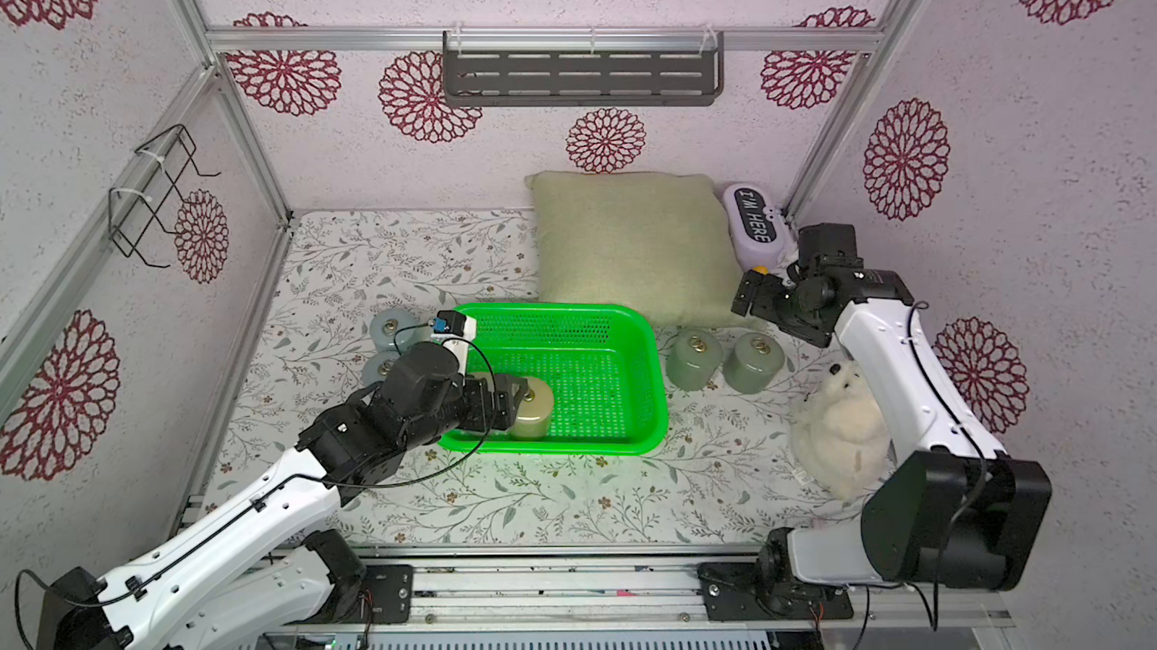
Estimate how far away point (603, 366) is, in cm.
99.0
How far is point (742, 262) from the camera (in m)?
1.056
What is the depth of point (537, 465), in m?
0.875
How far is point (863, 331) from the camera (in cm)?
54.3
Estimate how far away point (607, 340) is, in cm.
99.6
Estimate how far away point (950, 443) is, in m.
0.435
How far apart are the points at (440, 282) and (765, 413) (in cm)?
65.4
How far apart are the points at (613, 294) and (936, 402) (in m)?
0.535
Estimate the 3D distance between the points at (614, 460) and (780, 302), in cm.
36.4
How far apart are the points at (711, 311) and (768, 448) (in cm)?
24.3
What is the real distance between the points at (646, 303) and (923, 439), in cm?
53.7
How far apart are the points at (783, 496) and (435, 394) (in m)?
0.621
